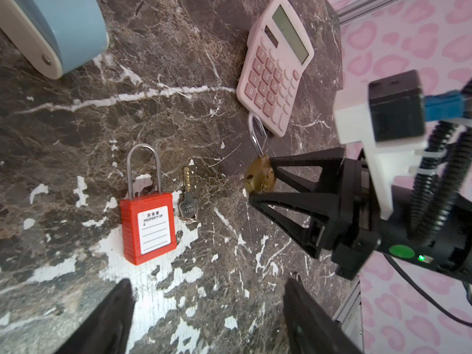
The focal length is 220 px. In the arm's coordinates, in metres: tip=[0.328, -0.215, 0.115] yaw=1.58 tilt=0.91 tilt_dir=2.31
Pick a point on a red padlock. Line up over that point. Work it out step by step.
Red padlock: pixel (148, 227)
Spot straight below the gripper: (106, 245)
Error right in the image ≈ 0.023 m
Error up in the image ≈ 0.012 m
Image right, in the arm's axes = (cos(yaw), sin(yaw)) = (cos(1.58), sin(1.58)) = (-0.009, 1.000)
Image up, in the arm's axes = (-sin(yaw), cos(yaw)) = (-1.000, -0.009)
Move = error right * image right + error up * image up = 0.023 * (-0.009, 1.000) + 0.012 * (-1.000, -0.009) = (-0.012, 0.023) m
New position = tip + move = (0.328, -0.215) + (-0.012, 0.023) = (0.316, -0.192) m
Distance to move = sqrt((-0.012)^2 + 0.023^2) = 0.026 m
Lined up before the move (within 0.02 m)? 0.026 >= 0.02, so no
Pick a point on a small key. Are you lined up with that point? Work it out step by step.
Small key: pixel (188, 193)
Spot straight below the gripper: (106, 245)
Error right in the image ≈ 0.077 m
Error up in the image ≈ 0.035 m
Image right, in the arm's axes = (cos(yaw), sin(yaw)) = (cos(1.58), sin(1.58)) = (-0.009, 1.000)
Image up, in the arm's axes = (-sin(yaw), cos(yaw)) = (-1.000, -0.009)
Move = error right * image right + error up * image up = 0.077 * (-0.009, 1.000) + 0.035 * (-1.000, -0.009) = (-0.036, 0.077) m
New position = tip + move = (0.328, -0.215) + (-0.036, 0.077) = (0.292, -0.138) m
Distance to move = sqrt((-0.036)^2 + 0.077^2) = 0.085 m
Lined up (within 0.02 m)? 0.085 >= 0.02, so no
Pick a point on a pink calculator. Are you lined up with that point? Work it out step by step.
Pink calculator: pixel (275, 66)
Spot straight below the gripper: (106, 245)
Error right in the image ≈ 0.214 m
Error up in the image ≈ 0.199 m
Image right, in the arm's axes = (cos(yaw), sin(yaw)) = (cos(1.58), sin(1.58)) = (-0.009, 1.000)
Image up, in the arm's axes = (-sin(yaw), cos(yaw)) = (-1.000, -0.009)
Move = error right * image right + error up * image up = 0.214 * (-0.009, 1.000) + 0.199 * (-1.000, -0.009) = (-0.201, 0.212) m
New position = tip + move = (0.328, -0.215) + (-0.201, 0.212) = (0.127, -0.003) m
Distance to move = sqrt((-0.201)^2 + 0.212^2) = 0.292 m
Lined up (within 0.02 m)? 0.292 >= 0.02, so no
